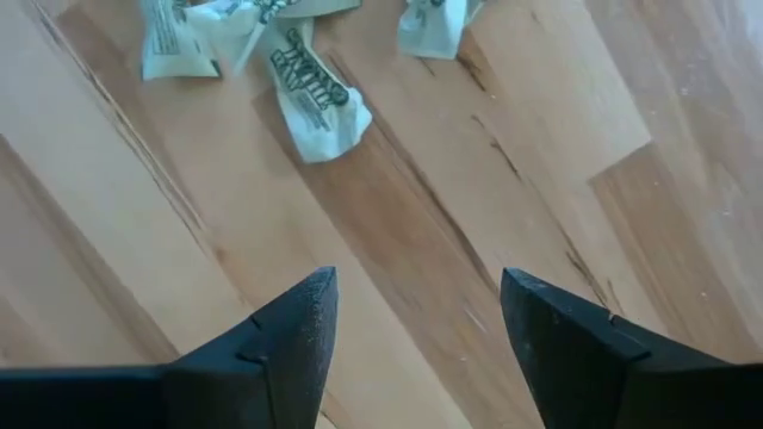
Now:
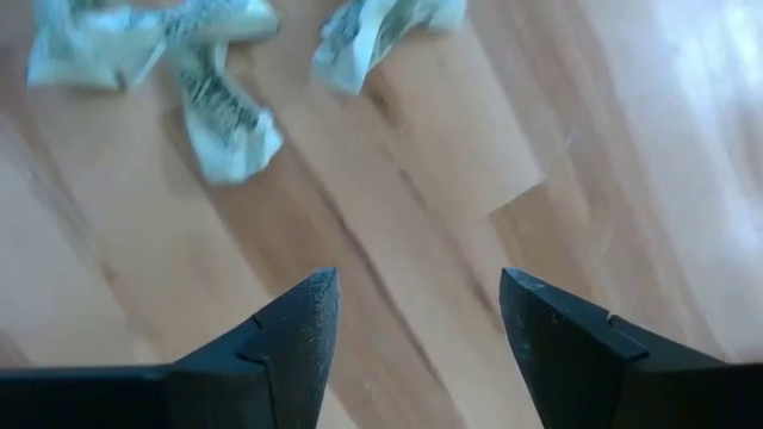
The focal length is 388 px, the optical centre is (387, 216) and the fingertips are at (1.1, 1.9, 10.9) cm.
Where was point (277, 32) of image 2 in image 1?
[360, 3]
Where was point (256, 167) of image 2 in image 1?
[349, 144]
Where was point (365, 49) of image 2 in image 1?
[457, 10]
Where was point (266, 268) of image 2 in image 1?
[359, 244]
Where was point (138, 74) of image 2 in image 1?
[238, 60]
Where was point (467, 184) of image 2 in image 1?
[565, 148]
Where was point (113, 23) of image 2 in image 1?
[212, 12]
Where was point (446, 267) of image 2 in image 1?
[543, 238]
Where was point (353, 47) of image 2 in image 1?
[445, 9]
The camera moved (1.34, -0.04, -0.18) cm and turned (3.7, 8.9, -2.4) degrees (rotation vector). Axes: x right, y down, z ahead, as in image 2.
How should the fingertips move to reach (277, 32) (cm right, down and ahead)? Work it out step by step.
Match in image 1: (360, 3)
Lens distortion: small
With the camera's turn undone = (360, 3) rotated by (-3.7, -8.9, 2.4) degrees = (309, 28)
Parallax in x = 309 - 277 = 32 px
Pixels from centre = 309 - 387 = -78 px
Depth = (focal length × move right - pixels from centre × move ahead) / parallax = (388 × 1.34 - (-78) × (-0.18)) / 32 = (519.92 - 14.04) / 32 = 505.88 / 32 = 15.8 cm
Right of the camera = (x - centre x) × depth / focal length = (277 - 387) × 15.8 / 388 = -4.5 cm
Down from the camera = (y - centre y) × depth / focal length = (32 - 216) × 15.8 / 388 = -7.5 cm
From the fingertips = (right, down, depth) - fingertips = (-4.5, -7.5, 15.8) - (1.1, 1.9, 10.9) = (-5.6, -9.4, 4.9) cm
Is that point where the fingertips would close? no
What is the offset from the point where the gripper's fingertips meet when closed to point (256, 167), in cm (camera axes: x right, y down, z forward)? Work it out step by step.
Match in image 1: (349, 144)
Lens distortion: small
With the camera's turn undone = (349, 144) rotated by (-3.7, -8.9, 2.4) degrees = (290, 165)
Parallax in x = 290 - 256 = 34 px
Pixels from centre = 290 - 387 = -97 px
Depth = (focal length × move right - pixels from centre × move ahead) / parallax = (388 × 1.34 - (-97) × (-0.18)) / 34 = (519.92 - 17.46) / 34 = 502.46 / 34 = 14.8 cm
Right of the camera = (x - centre x) × depth / focal length = (256 - 387) × 14.8 / 388 = -5.0 cm
Down from the camera = (y - centre y) × depth / focal length = (167 - 216) × 14.8 / 388 = -1.9 cm
From the fingertips = (right, down, depth) - fingertips = (-5.0, -1.9, 14.8) - (1.1, 1.9, 10.9) = (-6.1, -3.8, 3.9) cm
Is that point where the fingertips would close? no
